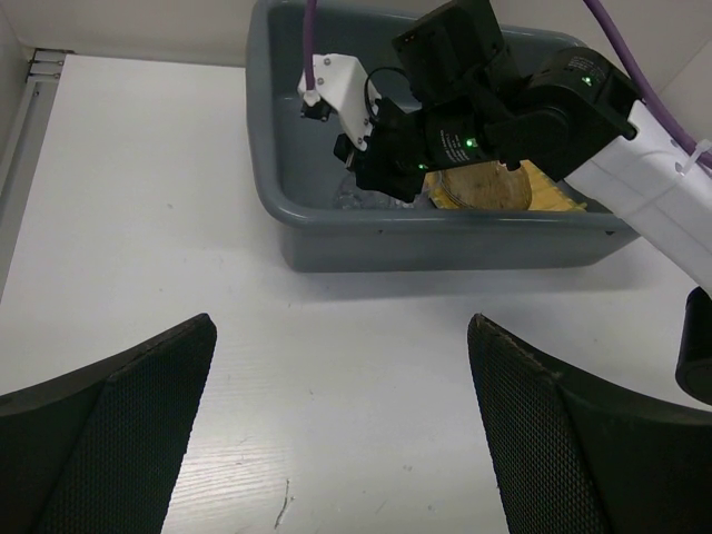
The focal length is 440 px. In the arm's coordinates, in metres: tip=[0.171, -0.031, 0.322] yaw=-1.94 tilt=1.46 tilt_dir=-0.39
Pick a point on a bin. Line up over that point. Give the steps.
Bin: pixel (445, 239)
Going straight down, the gripper lands at: (277, 467)
Error right in the image ~ 0.150 m
Error up in the image ~ 0.219 m
Image right, in the arm's axes = (cos(yaw), sin(yaw)) = (cos(-1.94), sin(-1.94)) = (-0.361, -0.933)
Image up, in the arm's axes = (-sin(yaw), cos(yaw)) = (0.933, -0.361)
Move = error right * image right + error up * image up = 0.150 * (-0.361, -0.933) + 0.219 * (0.933, -0.361) = (0.150, -0.219) m
New position = tip + move = (0.171, -0.031) + (0.150, -0.219) = (0.321, -0.250) m
Length of the move = sqrt(0.150**2 + (-0.219)**2) = 0.265 m
Lined up already (within 0.02 m)? 0.265 >= 0.02, so no
